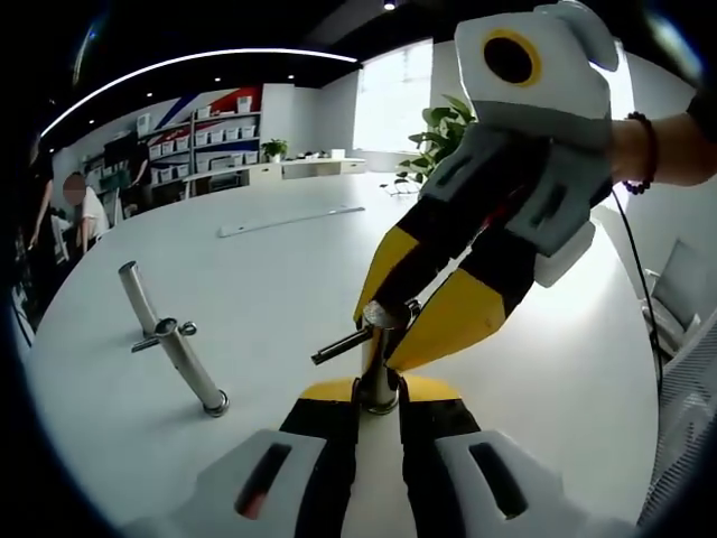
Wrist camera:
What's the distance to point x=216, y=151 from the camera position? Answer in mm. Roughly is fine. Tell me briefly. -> Roughly 3634 mm.
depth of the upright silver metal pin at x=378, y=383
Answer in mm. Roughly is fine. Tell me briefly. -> 108 mm.
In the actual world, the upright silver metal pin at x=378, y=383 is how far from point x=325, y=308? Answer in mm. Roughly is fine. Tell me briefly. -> Approximately 99 mm.
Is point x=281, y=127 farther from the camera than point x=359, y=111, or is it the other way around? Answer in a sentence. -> Point x=281, y=127 is the more distant one.
